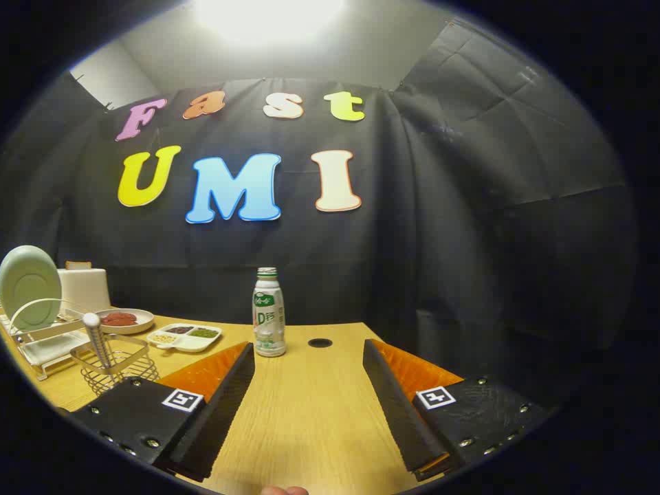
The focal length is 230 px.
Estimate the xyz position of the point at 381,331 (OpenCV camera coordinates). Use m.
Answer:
(0.184, 0.332, 0.726)

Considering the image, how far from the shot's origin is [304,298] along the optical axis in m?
0.71

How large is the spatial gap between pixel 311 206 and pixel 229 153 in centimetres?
43.0

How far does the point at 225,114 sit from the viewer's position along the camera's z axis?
0.80m

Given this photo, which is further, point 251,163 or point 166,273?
point 251,163

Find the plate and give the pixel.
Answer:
[29,285]

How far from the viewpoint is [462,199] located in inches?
24.32

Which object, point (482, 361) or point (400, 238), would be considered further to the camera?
point (400, 238)

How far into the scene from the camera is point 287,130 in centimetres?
83.9

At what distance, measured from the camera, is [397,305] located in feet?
2.47

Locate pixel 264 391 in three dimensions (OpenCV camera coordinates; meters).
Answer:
(-0.078, 0.207, 0.218)

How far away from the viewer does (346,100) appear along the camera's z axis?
0.92m

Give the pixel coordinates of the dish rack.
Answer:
(46,337)

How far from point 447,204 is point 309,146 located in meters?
0.59

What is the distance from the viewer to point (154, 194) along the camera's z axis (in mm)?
681

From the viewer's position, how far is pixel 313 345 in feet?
1.31

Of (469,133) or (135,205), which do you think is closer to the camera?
(469,133)

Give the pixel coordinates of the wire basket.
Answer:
(117, 371)

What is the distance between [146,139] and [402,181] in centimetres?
124.4

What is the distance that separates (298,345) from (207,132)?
1016 mm
